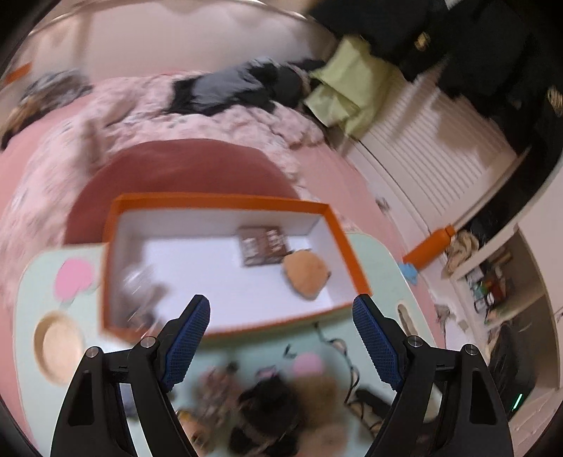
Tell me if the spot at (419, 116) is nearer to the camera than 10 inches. no
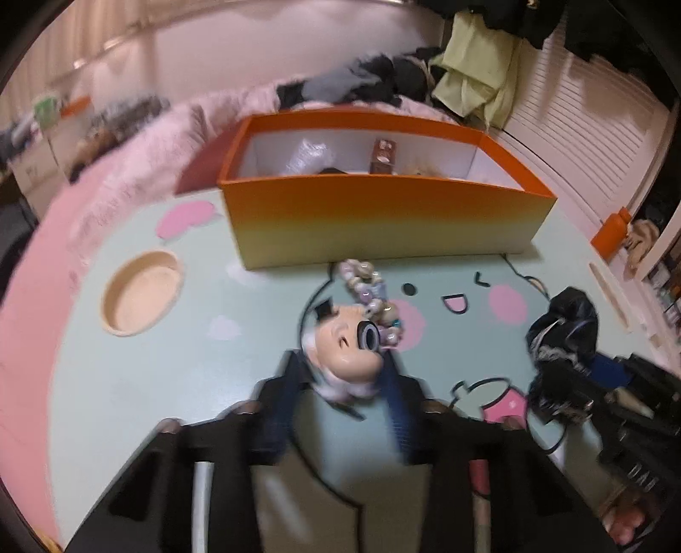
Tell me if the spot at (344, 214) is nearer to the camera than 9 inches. yes
